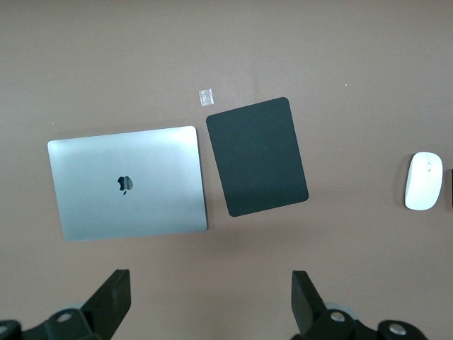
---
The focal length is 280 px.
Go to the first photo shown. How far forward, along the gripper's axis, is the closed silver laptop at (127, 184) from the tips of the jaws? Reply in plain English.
Estimated 15.2 in.

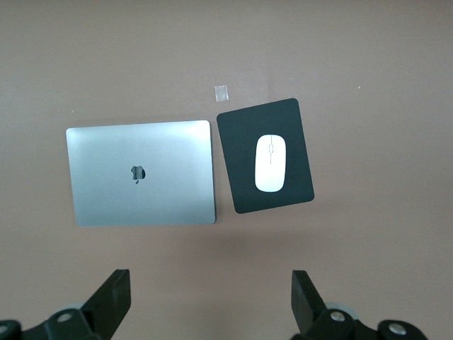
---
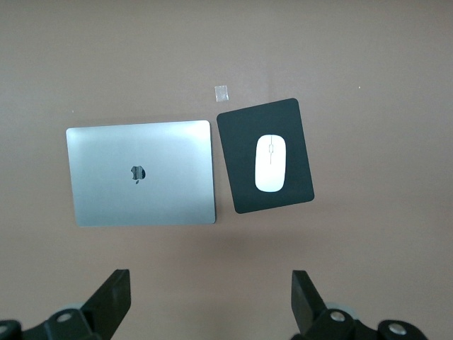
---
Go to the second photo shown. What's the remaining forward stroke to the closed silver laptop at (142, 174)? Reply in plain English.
Around 15.8 in forward.

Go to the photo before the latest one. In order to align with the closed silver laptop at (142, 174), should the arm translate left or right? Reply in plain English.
My answer: left.

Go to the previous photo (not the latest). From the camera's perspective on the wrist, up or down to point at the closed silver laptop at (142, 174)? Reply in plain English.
Camera frame says up.

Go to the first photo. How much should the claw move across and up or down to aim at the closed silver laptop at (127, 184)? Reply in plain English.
Jog 7.6 in left and 0.3 in up.

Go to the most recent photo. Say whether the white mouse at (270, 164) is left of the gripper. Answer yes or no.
No.

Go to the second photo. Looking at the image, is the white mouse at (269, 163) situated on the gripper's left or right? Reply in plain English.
I'm going with right.

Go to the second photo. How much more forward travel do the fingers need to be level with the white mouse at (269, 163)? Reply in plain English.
Roughly 15.3 in.

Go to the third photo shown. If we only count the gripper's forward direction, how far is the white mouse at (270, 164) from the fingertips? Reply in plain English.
15.3 in ahead.

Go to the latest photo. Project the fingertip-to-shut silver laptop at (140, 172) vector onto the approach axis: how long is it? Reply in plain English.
Around 15.9 in to go.

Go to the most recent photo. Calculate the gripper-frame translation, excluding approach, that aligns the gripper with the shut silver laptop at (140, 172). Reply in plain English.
Shift it 6.7 in left and 1.1 in up.

